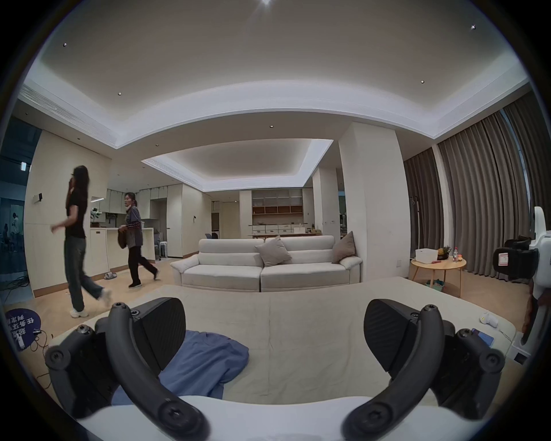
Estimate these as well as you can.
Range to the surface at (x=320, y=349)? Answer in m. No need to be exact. 0.5 m
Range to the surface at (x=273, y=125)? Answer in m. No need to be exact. 2.1 m
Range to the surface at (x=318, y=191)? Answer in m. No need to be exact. 4.2 m
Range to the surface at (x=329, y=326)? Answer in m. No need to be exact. 0.6 m
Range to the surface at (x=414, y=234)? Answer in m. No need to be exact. 2.9 m
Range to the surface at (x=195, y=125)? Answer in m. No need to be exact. 1.8 m
